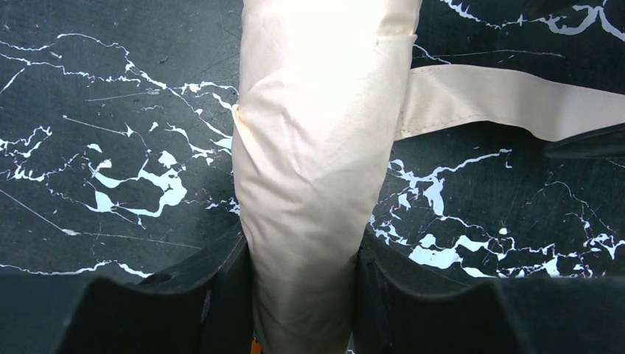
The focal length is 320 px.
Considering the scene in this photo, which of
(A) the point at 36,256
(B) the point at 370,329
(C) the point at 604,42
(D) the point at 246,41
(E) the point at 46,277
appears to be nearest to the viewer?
(E) the point at 46,277

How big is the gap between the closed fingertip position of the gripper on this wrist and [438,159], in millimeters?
75

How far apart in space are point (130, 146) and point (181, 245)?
50 mm

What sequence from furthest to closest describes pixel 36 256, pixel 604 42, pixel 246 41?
pixel 604 42
pixel 36 256
pixel 246 41

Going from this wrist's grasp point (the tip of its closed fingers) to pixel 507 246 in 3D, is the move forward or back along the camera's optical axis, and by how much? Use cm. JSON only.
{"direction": "forward", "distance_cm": 2.2}

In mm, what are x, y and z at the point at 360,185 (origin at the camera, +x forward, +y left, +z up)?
(97, -16, -2)

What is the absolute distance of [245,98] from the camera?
0.10 metres

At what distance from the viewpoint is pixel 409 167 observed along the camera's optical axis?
15.8 cm

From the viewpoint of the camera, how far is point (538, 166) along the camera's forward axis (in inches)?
6.62

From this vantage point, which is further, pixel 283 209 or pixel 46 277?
pixel 283 209

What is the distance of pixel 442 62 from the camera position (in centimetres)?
15.5

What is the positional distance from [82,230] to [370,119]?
0.440ft

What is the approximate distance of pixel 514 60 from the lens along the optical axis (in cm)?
16.0

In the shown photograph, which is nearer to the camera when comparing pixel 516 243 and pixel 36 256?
pixel 36 256

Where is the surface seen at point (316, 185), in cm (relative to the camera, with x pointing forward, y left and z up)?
(9.1, -0.3, -0.2)

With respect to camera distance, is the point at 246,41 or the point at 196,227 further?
the point at 196,227

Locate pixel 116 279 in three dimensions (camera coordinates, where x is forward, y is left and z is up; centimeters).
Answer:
(14.5, 8.8, -4.6)

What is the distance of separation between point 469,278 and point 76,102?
0.682ft

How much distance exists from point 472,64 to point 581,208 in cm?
10.3

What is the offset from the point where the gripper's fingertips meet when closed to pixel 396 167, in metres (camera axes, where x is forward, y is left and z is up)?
(0.008, -0.047, 0.024)

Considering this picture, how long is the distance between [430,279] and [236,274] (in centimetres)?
4.9

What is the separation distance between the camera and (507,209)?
6.64 inches

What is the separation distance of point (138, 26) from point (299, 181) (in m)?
0.10

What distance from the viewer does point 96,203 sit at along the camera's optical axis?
5.53 inches

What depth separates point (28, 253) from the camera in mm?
139

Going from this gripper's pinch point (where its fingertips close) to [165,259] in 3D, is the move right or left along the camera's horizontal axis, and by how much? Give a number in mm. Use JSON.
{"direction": "left", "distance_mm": 63}

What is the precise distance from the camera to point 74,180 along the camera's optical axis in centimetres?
13.8
